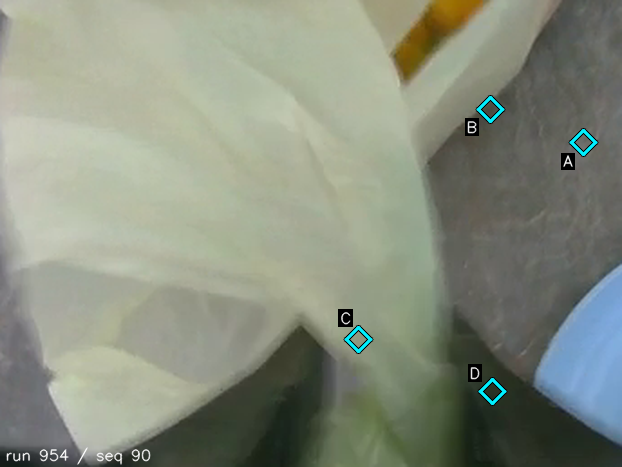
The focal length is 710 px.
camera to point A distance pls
About 29.7 cm.

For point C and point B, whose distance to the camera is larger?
Point B.

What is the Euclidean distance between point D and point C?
About 2.7 cm.

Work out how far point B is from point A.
About 4.6 cm.

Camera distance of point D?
About 9.8 cm.

